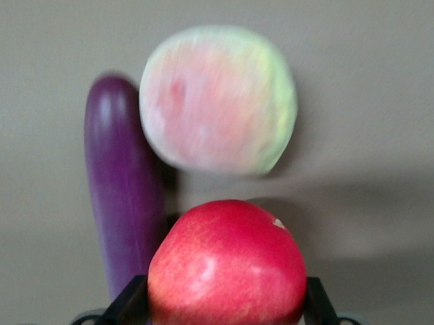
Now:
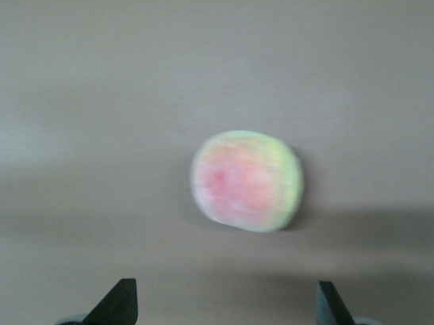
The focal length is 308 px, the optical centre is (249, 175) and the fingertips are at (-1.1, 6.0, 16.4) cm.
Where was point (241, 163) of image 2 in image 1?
[210, 67]
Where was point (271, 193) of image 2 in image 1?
[256, 110]
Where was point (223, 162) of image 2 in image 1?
[182, 67]
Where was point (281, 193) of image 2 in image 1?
[271, 113]
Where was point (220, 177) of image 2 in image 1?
[178, 90]
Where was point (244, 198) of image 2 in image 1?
[214, 120]
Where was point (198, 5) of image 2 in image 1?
out of view
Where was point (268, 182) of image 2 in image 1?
[252, 95]
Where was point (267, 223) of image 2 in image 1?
[249, 158]
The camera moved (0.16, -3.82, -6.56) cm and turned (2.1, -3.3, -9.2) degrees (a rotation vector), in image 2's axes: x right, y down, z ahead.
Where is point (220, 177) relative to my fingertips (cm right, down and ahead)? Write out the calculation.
Match in image 1: (178, 90)
Lens distortion: small
Without the rotation = (178, 90) rotated by (-2.1, 3.3, 9.2) degrees = (210, 94)
Shift in y = 94 - 177 = -83 px
Pixels from centre = 94 - 175 = -81 px
Depth = (focal length * move down - pixels from centre * move ahead) / shift = (308 * (-3.82) - (-81) * (-6.56)) / (-83) = (-1176.56 - 531.36) / (-83) = -1707.92 / (-83) = 20.6 cm
Right of the camera = (x - centre x) * depth / focal length = (220 - 249) * 20.6 / 308 = -1.9 cm
Down from the camera = (y - centre y) * depth / focal length = (177 - 175) * 20.6 / 308 = 0.1 cm
From the fingertips = (right, down, depth) - fingertips = (-1.9, 0.1, 20.6) - (-1.1, 6.0, 16.4) = (-0.8, -5.9, 4.2) cm
Is that point where the fingertips would close? no
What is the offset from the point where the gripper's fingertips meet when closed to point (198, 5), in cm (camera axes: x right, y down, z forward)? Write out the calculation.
Match in image 1: out of view, so can't triangulate
Depth: about 26.9 cm
Right of the camera: about -4.5 cm
Down from the camera: about -15.0 cm
From the fingertips = (right, down, depth) - fingertips = (-4.5, -15.0, 26.9) - (-1.1, 6.0, 16.4) = (-3.4, -21.0, 10.5) cm
Is that point where the fingertips would close? no
